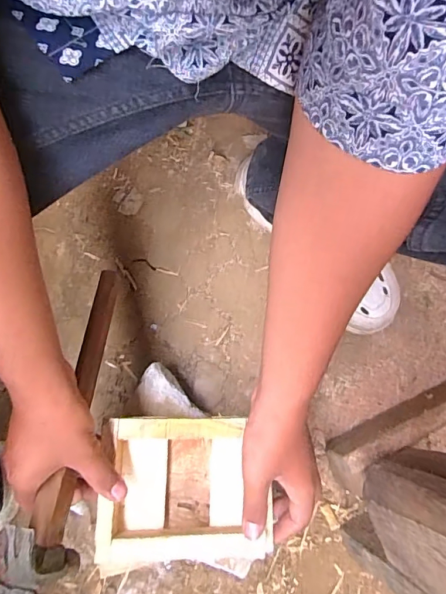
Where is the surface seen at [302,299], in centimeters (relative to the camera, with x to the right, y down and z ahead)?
(5.5, 0.2, 30.6)

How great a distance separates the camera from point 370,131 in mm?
225

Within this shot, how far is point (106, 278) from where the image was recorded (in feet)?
1.543

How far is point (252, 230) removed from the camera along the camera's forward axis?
2.033ft

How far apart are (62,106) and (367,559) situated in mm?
480

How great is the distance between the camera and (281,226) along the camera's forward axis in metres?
0.297

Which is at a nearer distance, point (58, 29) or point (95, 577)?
point (58, 29)

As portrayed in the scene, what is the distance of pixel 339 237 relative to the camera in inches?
10.65

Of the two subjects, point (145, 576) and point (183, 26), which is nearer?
point (183, 26)

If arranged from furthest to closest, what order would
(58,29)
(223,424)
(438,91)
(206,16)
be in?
(223,424) → (58,29) → (206,16) → (438,91)

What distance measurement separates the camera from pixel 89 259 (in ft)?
2.018

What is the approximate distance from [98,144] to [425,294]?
47.8cm

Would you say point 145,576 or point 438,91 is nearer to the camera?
point 438,91

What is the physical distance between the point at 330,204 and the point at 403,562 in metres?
0.293

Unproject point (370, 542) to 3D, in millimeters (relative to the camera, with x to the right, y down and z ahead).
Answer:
(143, 236, 427)

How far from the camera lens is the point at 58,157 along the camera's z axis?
34.1 centimetres

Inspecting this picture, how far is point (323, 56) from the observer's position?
0.218 meters

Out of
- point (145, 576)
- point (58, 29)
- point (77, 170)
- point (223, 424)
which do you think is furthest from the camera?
point (145, 576)

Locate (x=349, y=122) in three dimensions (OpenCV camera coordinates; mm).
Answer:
(66, -92, 228)

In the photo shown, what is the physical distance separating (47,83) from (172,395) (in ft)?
1.088

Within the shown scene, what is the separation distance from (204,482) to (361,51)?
0.403 metres

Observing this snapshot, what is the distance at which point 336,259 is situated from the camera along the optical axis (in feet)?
0.917

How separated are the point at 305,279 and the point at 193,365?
31.7 cm
